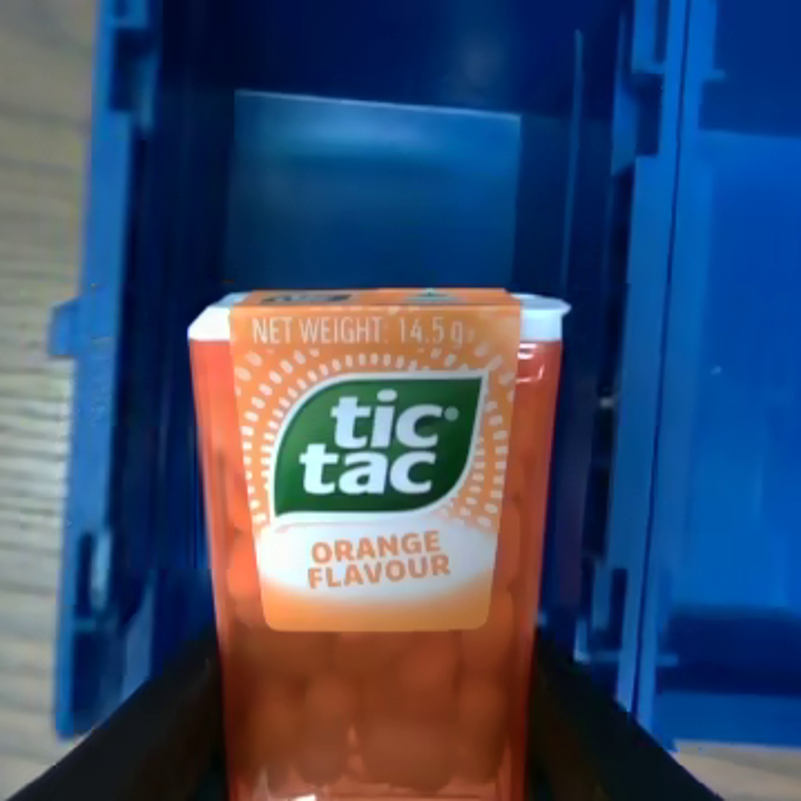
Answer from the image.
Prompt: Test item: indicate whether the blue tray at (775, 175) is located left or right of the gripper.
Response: Right

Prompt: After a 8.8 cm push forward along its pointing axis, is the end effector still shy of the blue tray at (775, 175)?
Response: Yes

